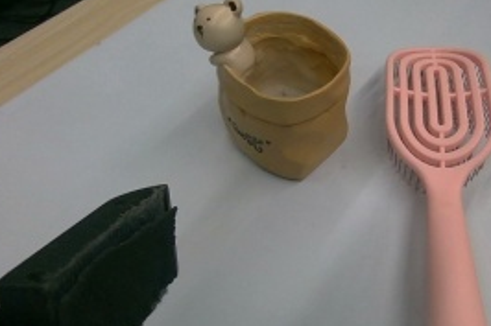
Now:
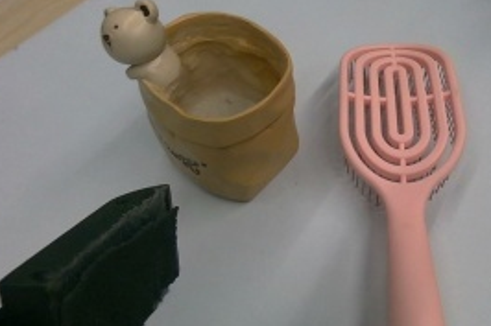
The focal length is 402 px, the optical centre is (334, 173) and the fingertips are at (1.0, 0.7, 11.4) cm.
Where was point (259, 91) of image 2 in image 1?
[314, 83]
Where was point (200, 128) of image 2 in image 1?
[271, 106]
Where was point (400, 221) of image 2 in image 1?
[439, 200]
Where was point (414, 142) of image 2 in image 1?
[452, 132]
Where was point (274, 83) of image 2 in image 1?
[332, 75]
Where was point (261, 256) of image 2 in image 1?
[311, 228]
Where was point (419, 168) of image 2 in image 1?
[457, 155]
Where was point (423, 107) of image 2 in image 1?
[461, 102]
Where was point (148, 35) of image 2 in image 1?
[233, 27]
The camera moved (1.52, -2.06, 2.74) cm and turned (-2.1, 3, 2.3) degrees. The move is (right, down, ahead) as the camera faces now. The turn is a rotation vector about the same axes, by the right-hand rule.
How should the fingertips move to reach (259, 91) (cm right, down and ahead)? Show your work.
Match in image 1: (314, 83)
Lens distortion: small
Corrected for the turn = (314, 83) rotated by (2.1, -3, -2.3) degrees = (289, 68)
Disparity in x = 289 - 259 = 30 px
Pixels from centre = 289 - 334 = -45 px
Depth = (focal length * move right - pixels from centre * move ahead) / disparity = (402 * 1.52 - (-45) * 2.74) / 30 = (611.04 - (-123.3)) / 30 = 734.34 / 30 = 24.5 cm
Right of the camera = (x - centre x) * depth / focal length = (259 - 334) * 24.5 / 402 = -4.6 cm
Down from the camera = (y - centre y) * depth / focal length = (91 - 173) * 24.5 / 402 = -5.0 cm
From the fingertips = (right, down, depth) - fingertips = (-4.6, -5.0, 24.5) - (1.0, 0.7, 11.4) = (-5.6, -5.7, 13.1) cm
Would closing now pinch that exact spot? no
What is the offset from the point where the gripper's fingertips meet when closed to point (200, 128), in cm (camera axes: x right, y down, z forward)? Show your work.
Match in image 1: (271, 106)
Lens distortion: small
Corrected for the turn = (271, 106) rotated by (2.1, -3, -2.3) degrees = (246, 93)
Disparity in x = 246 - 200 = 46 px
Pixels from centre = 246 - 334 = -88 px
Depth = (focal length * move right - pixels from centre * move ahead) / disparity = (402 * 1.52 - (-88) * 2.74) / 46 = (611.04 - (-241.12)) / 46 = 852.16 / 46 = 18.5 cm
Right of the camera = (x - centre x) * depth / focal length = (200 - 334) * 18.5 / 402 = -6.2 cm
Down from the camera = (y - centre y) * depth / focal length = (128 - 173) * 18.5 / 402 = -2.1 cm
From the fingertips = (right, down, depth) - fingertips = (-6.2, -2.1, 18.5) - (1.0, 0.7, 11.4) = (-7.2, -2.8, 7.1) cm
Would closing now pinch that exact spot? no
